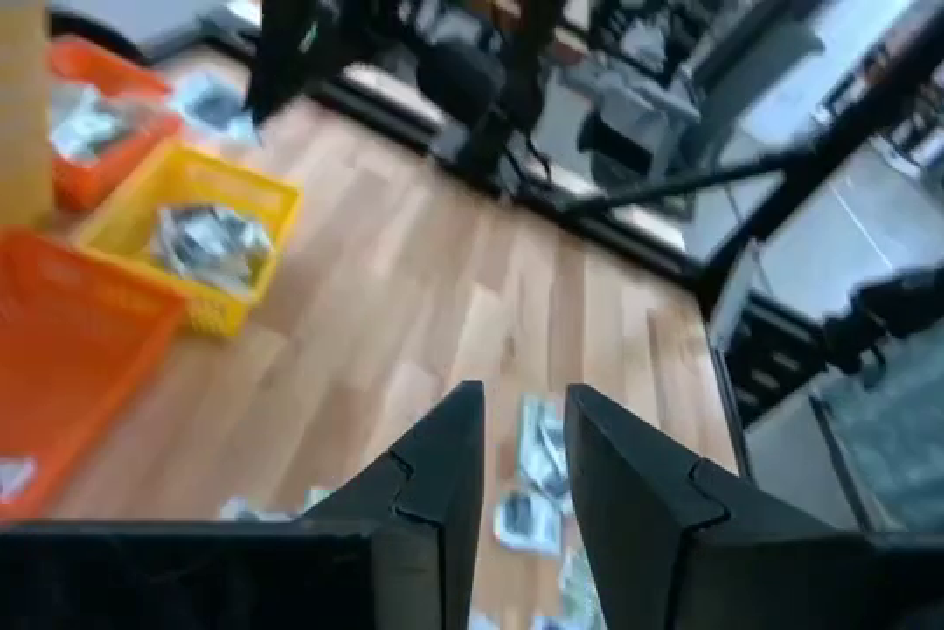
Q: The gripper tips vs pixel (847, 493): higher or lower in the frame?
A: higher
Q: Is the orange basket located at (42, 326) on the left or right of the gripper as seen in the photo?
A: left
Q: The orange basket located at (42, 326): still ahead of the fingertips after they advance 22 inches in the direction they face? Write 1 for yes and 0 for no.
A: 0
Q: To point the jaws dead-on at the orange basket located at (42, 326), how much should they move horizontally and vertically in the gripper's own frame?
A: 11.3 inches left, 2.8 inches down
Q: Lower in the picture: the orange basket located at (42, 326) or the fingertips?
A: the fingertips
